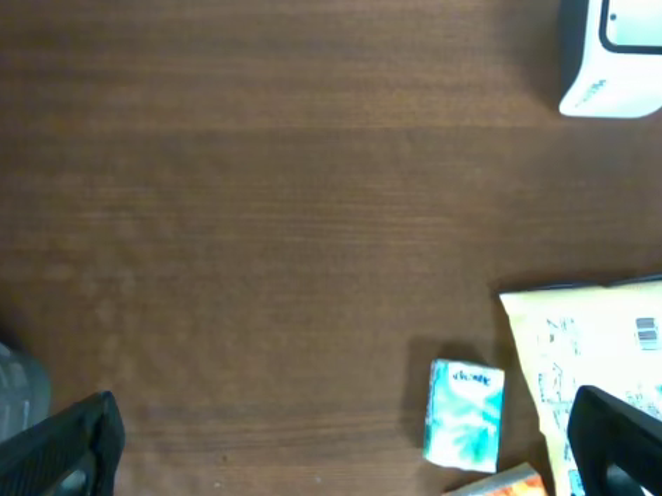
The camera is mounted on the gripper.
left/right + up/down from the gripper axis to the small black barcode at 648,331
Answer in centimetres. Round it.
right: 23 centimetres; down: 13 centimetres
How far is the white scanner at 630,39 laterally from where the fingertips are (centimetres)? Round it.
right: 22 centimetres
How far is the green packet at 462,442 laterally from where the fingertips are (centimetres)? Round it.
right: 8 centimetres
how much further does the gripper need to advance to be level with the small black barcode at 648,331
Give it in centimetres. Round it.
22 centimetres
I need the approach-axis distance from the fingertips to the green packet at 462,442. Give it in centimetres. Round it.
17 centimetres
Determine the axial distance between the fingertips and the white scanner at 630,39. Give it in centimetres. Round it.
32 centimetres
